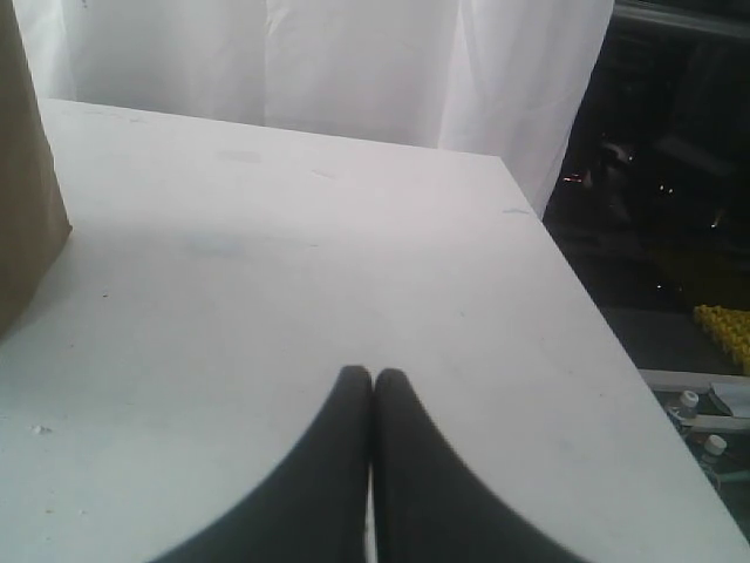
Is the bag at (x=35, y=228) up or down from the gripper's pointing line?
Go down.
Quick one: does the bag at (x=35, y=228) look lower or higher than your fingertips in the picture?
In the picture, the bag at (x=35, y=228) appears higher than the fingertips.
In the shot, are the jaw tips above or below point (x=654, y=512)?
In the shot, the jaw tips are above point (x=654, y=512).
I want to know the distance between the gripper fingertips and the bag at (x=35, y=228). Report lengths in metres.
Distance is 0.366 metres.
